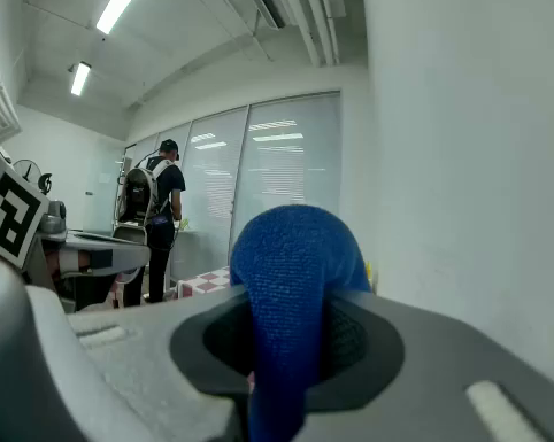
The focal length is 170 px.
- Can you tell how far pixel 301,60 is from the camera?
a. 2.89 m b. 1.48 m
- b
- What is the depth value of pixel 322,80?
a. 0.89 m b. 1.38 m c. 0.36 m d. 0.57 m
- b
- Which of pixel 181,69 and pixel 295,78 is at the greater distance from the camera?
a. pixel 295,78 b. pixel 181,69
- b
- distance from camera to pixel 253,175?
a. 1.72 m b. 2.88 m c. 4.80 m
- a
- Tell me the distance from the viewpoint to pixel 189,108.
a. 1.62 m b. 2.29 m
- b
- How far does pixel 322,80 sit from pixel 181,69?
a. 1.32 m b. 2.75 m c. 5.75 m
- b
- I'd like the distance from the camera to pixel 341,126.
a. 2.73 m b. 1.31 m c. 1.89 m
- b
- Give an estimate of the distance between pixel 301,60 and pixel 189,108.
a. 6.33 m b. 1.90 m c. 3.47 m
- b
